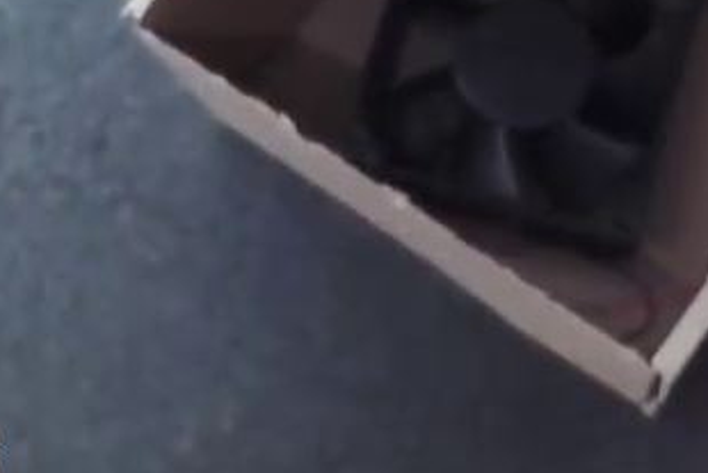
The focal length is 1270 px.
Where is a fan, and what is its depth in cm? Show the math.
Pixel: (533, 81)
Endpoints: (380, 28), (667, 104)
Apparent size = sqrt((667 - 380)^2 + (104 - 28)^2) = 297 px
Physical size: about 9.1 cm
Depth = focal length * physical size / apparent size = 1270 * 9.1 / 297 = 38.9 cm
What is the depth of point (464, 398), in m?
0.381
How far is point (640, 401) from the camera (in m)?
0.354
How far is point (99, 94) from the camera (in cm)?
42.4
